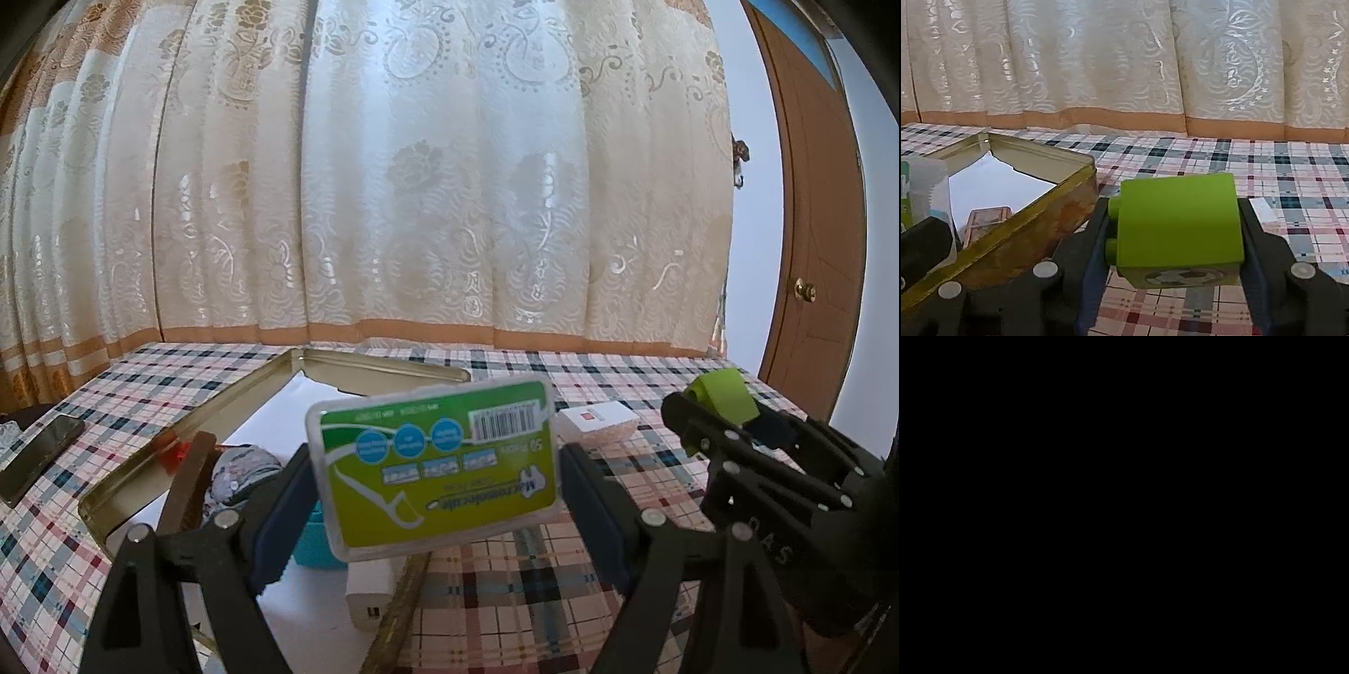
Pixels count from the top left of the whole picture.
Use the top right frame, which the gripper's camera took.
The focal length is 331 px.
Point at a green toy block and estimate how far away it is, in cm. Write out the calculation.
Location: (1179, 219)
Opposite edges: (1116, 235), (1242, 228)
Span in pixels = √((1242 − 1116)² + (235 − 228)²) = 126 px
Actual span ≈ 3.8 cm
Depth = focal length × actual span / span in pixels = 331 × 3.8 / 126 = 10.0 cm
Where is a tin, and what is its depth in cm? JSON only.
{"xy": [1060, 209], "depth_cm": 26.5}
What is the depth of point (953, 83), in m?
0.553
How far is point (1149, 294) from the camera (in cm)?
21.4
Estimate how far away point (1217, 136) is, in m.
0.499
